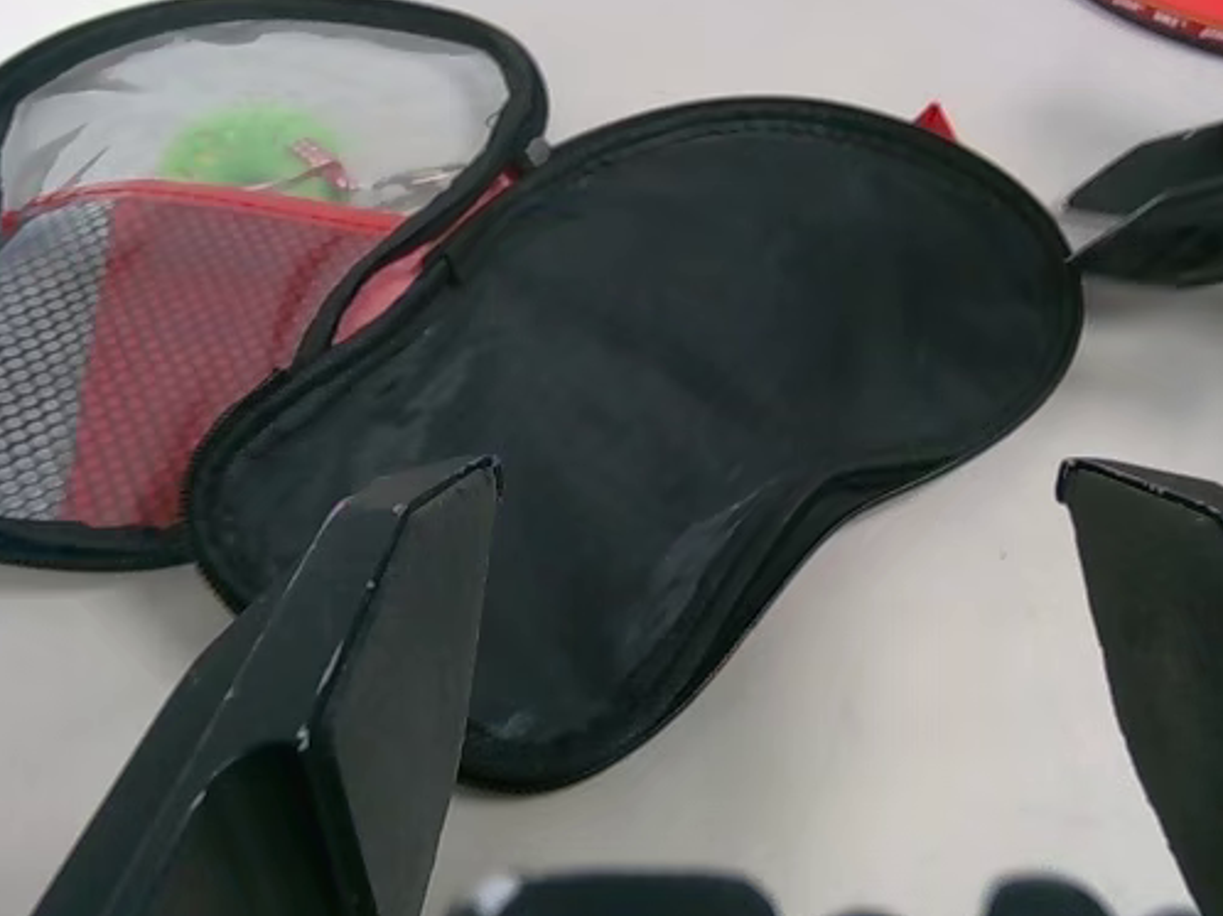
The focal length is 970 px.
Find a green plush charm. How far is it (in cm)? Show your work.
Location: (266, 146)
Edge pixels: (177, 136), (336, 157)
Size in the image = √((336 - 177)² + (157 - 136)²) = 160 px
Real size ≈ 5.3 cm
Depth = focal length · real size / size in the image = 970 · 5.3 / 160 = 32.1 cm
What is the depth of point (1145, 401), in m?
0.261
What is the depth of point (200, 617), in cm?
19.0
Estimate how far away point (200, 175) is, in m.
0.298
